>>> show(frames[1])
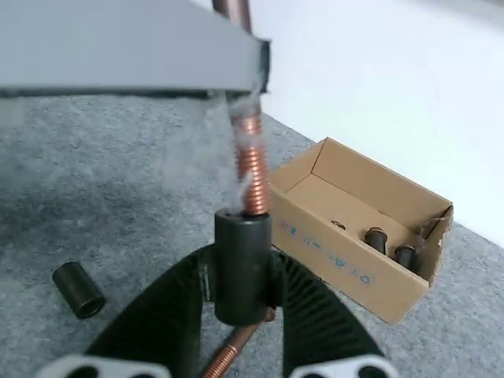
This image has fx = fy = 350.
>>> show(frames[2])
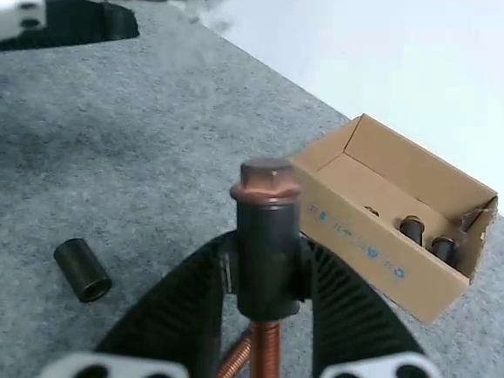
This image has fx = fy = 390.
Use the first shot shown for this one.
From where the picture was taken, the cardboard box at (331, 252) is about 278 millimeters away.
